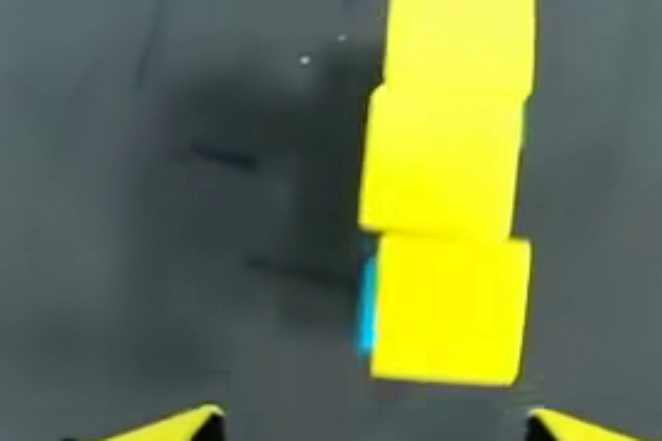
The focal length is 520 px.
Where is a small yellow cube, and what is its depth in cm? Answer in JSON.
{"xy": [442, 153], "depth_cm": 10.3}
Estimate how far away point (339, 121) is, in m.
0.194
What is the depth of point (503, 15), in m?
0.101
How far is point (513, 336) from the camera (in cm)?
10.1
